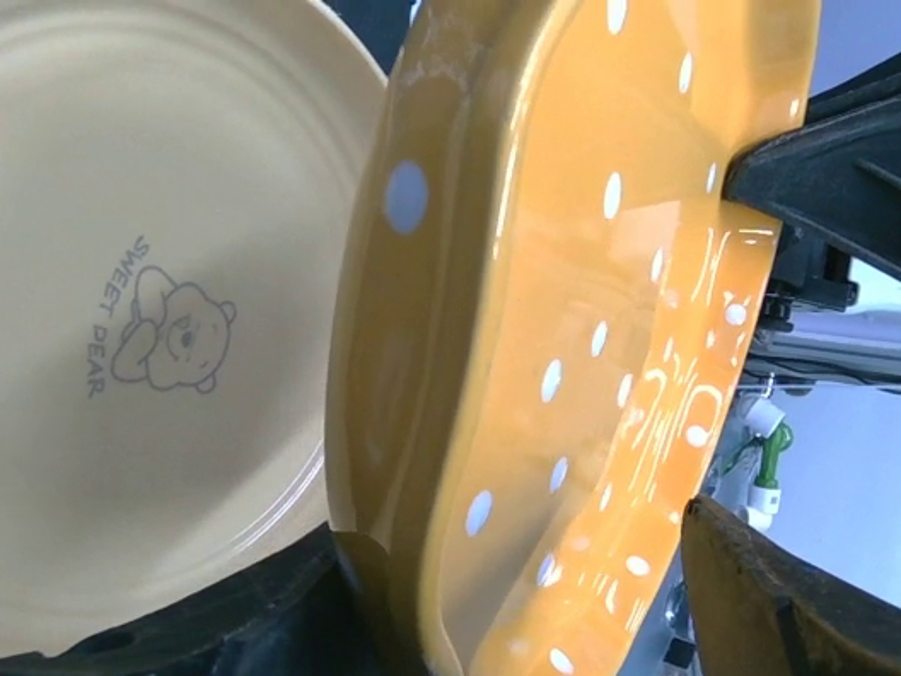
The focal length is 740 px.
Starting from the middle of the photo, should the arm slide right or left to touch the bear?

left

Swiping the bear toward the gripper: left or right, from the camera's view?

right

